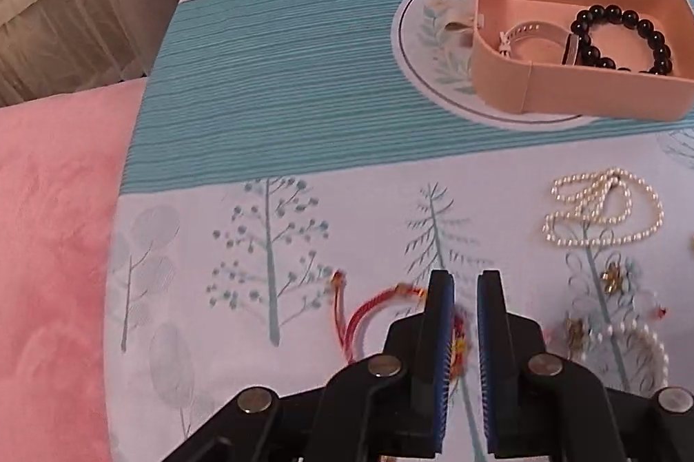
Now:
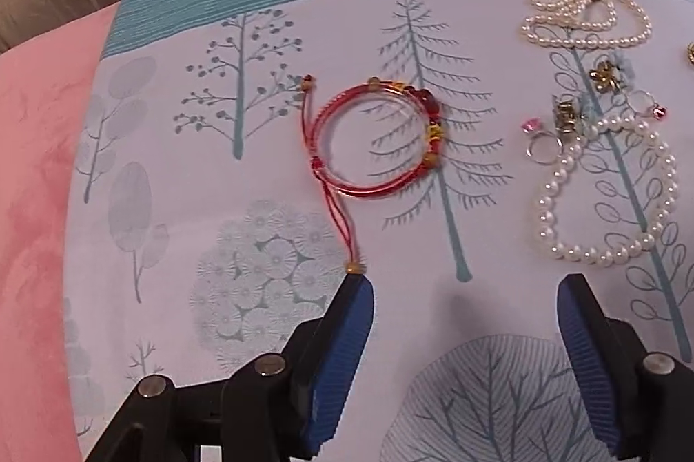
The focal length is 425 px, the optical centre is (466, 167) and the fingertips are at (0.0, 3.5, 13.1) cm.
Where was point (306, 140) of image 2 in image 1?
[341, 341]
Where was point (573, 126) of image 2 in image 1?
[581, 341]
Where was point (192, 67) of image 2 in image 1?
[219, 233]
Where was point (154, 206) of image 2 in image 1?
[196, 374]
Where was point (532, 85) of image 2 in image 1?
[547, 292]
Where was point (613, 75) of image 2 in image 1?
[622, 277]
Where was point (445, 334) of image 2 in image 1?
out of view
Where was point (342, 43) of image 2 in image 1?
[369, 234]
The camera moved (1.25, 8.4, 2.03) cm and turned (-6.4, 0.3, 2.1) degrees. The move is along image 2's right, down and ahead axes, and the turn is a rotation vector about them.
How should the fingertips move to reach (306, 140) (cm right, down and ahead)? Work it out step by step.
In image 1: (341, 341)
Lens distortion: too large to triangulate
Depth: about 19.5 cm
Right of the camera: about -7.7 cm
Down from the camera: about -1.3 cm
From the fingertips = (right, down, depth) - fingertips = (-7.7, -1.3, 19.5) - (0.0, 3.5, 13.1) = (-7.7, -4.8, 6.4) cm
Between the fingers? no
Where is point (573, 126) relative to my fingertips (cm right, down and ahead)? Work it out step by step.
In image 1: (581, 341)
Lens distortion: too large to triangulate
Depth: about 19.6 cm
Right of the camera = (x - centre x) * depth / focal length = (573 - 466) * 19.6 / 425 = 4.9 cm
Down from the camera = (y - centre y) * depth / focal length = (126 - 167) * 19.6 / 425 = -1.9 cm
From the fingertips = (right, down, depth) - fingertips = (4.9, -1.9, 19.6) - (0.0, 3.5, 13.1) = (4.9, -5.4, 6.5) cm
Between the fingers? no
